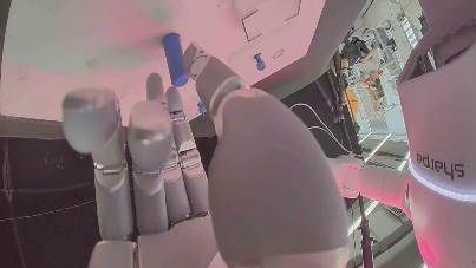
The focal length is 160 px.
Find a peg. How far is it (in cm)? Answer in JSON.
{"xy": [175, 58], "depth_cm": 13.1}
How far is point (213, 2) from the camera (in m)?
0.133
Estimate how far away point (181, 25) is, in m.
0.142
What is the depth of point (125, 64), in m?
0.150
